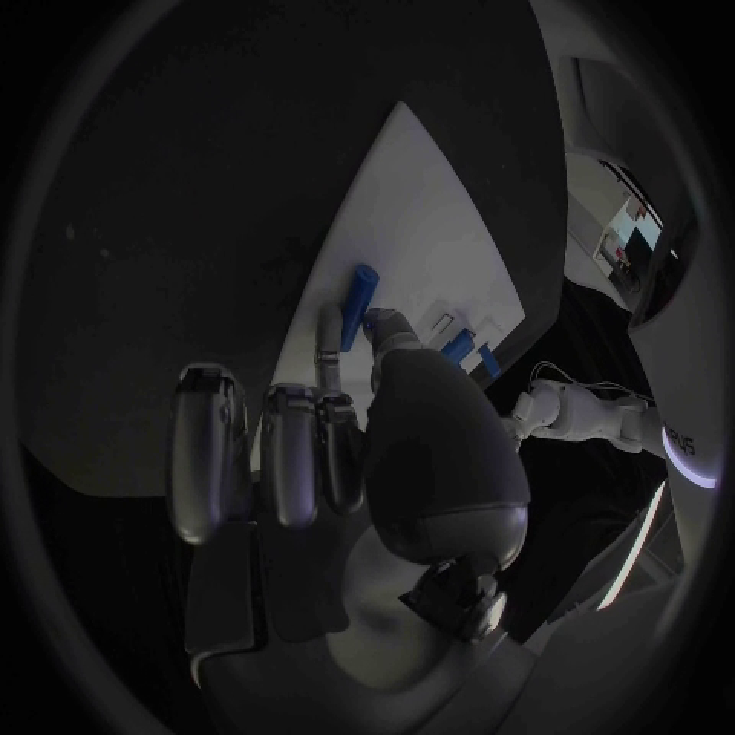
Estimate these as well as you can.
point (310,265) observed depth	10.7 centimetres.
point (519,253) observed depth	17.3 centimetres.
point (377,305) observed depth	14.6 centimetres.
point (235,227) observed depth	7.6 centimetres.
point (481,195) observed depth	10.9 centimetres.
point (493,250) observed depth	15.2 centimetres.
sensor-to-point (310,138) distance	6.4 centimetres.
